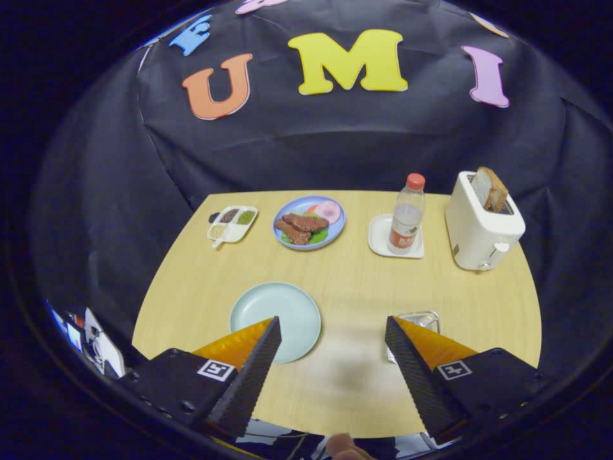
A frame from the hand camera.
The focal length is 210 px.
Q1. What's the camera depth reading for the white coaster at (x=379, y=239)? Roughly is fine.
A1. 49 centimetres

Q2. What is the depth value of the pale green plate at (x=278, y=310)? Roughly is fine.
A2. 41 centimetres

Q3. I need to know which of the spot at pixel (x=358, y=206) and the spot at pixel (x=427, y=278) is farther from the camera.
A3. The spot at pixel (x=358, y=206)

